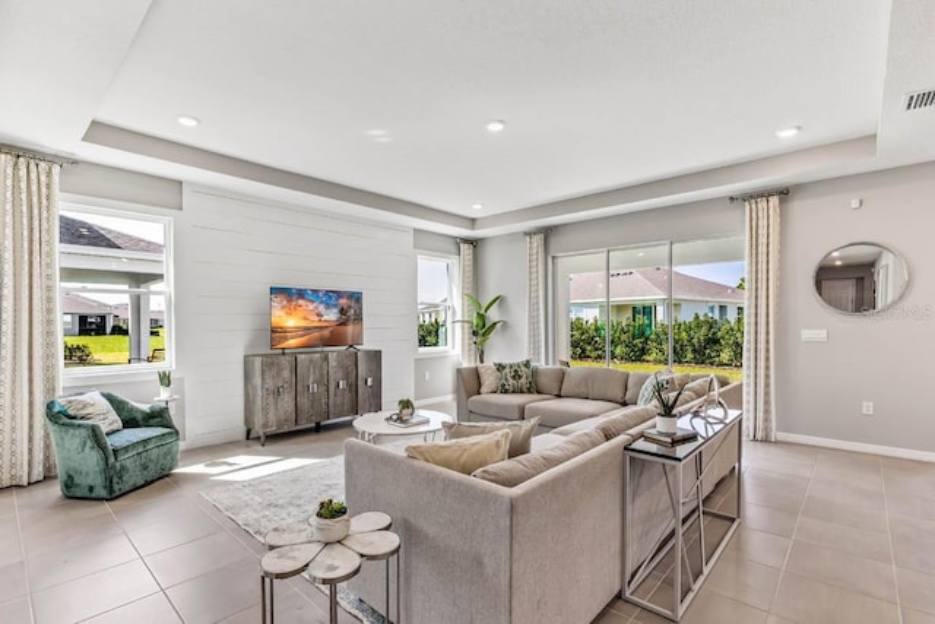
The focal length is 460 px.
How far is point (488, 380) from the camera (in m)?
5.477
